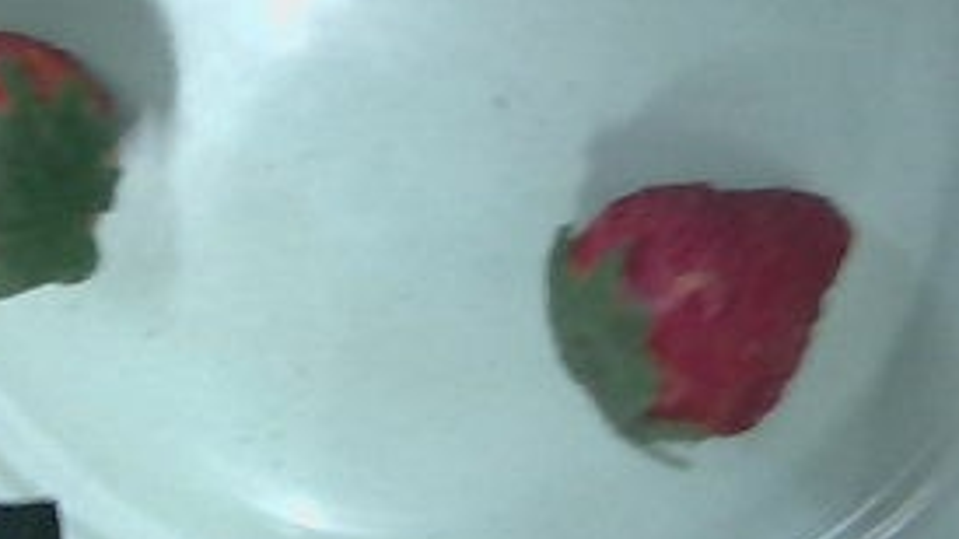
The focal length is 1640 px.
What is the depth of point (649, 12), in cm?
18.8
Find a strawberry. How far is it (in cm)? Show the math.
Position in the image: (684, 295)
Edges: (551, 309), (820, 309)
Span in the image = 820 - 551 = 269 px
True span ≈ 3.3 cm
Distance from the camera = focal length × true span / span in the image = 1640 × 3.3 / 269 = 20.1 cm
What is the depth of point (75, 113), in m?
0.190
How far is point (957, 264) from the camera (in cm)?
20.1
